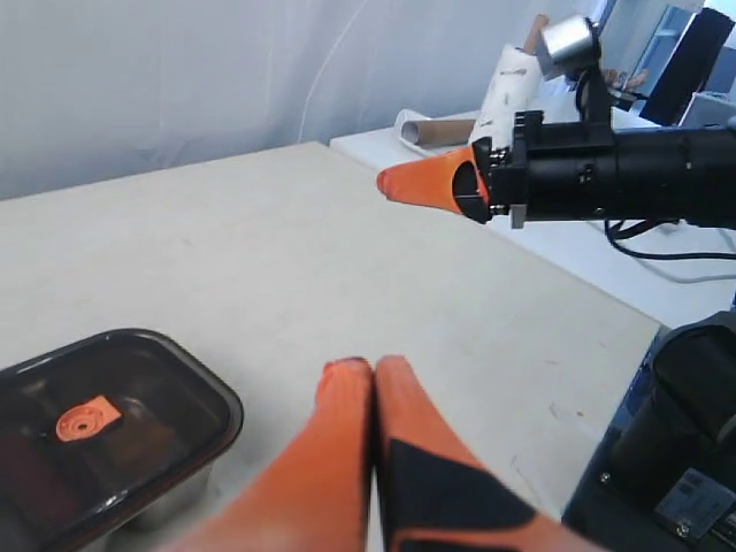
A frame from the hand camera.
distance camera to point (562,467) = 529 millimetres
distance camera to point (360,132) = 1210 millimetres
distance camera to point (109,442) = 365 millimetres
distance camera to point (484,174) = 368 millimetres
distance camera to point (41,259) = 601 millimetres
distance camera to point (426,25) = 1189 millimetres
